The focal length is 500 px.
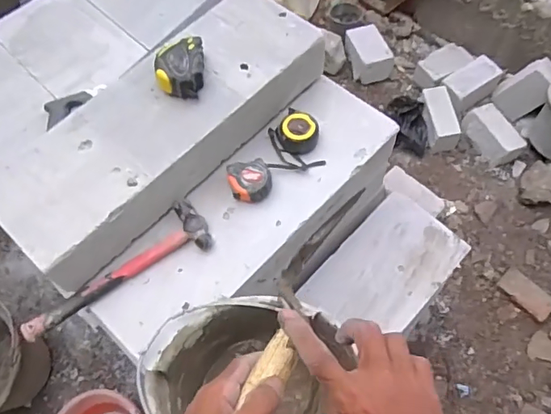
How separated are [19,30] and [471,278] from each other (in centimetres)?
123.0

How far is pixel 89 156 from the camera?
72.8cm

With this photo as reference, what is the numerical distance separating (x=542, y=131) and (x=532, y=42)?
26.1 centimetres

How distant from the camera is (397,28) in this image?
66.65 inches

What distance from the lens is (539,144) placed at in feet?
4.784

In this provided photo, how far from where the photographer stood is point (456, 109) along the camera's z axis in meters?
1.488

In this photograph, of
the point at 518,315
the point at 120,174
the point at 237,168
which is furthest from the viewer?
the point at 518,315

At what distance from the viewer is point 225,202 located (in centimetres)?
79.9

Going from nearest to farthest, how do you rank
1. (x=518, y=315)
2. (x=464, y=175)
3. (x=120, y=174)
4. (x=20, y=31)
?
(x=120, y=174) < (x=20, y=31) < (x=518, y=315) < (x=464, y=175)

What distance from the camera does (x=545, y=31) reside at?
1.403m

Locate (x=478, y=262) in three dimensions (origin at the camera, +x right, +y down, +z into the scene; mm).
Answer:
(561, 153, 1373)

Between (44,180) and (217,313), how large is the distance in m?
0.311

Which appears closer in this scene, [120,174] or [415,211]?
[120,174]

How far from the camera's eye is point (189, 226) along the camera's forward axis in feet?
2.512

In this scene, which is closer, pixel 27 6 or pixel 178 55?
pixel 178 55

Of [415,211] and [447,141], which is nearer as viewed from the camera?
[415,211]

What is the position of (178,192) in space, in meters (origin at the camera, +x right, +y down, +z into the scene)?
(-0.152, -0.024, 0.784)

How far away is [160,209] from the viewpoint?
77.2 cm

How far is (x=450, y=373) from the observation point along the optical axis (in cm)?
129.1

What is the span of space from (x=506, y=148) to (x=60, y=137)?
1.218 m

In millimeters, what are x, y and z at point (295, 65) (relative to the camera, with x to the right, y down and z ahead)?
(31, -224, 790)

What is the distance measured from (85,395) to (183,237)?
2.084 ft
